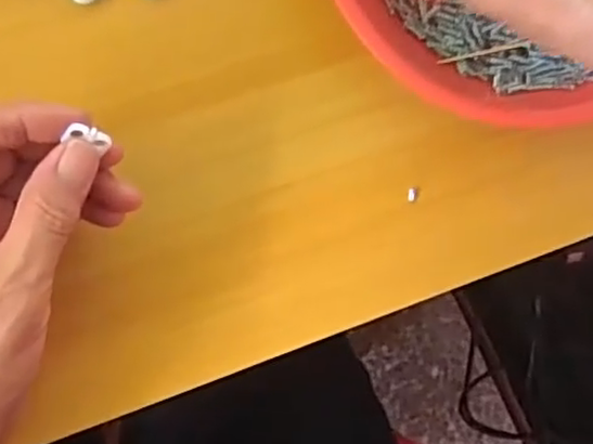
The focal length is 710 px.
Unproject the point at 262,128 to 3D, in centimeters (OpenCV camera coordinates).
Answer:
(-1.7, -4.5, 33.8)

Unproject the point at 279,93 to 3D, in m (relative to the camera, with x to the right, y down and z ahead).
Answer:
(-0.009, -0.062, 0.341)

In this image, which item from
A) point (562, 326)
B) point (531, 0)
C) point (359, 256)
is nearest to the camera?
point (531, 0)

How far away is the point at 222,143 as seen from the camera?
332mm

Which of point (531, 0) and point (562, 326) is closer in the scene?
point (531, 0)

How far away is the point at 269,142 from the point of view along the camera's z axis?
339mm

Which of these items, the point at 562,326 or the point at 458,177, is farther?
the point at 562,326

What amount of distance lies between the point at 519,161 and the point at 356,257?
0.090m

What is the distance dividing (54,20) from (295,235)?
0.151m

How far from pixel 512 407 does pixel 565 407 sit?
3.7cm

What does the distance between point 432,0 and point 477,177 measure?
0.089 m

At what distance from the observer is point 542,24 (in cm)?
28.9

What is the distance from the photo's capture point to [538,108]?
1.163 feet

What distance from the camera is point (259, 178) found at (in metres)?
0.336

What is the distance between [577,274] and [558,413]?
106mm

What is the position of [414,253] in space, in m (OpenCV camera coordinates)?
(0.055, 0.015, 0.352)

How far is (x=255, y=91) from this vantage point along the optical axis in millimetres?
338

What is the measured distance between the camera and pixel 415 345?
913 millimetres

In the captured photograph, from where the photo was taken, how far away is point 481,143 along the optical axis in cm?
35.3

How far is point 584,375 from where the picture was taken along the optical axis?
1.889 feet

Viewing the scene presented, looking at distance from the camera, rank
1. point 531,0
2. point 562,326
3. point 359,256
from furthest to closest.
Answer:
point 562,326 > point 359,256 > point 531,0

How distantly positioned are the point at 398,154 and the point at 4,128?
18.5cm
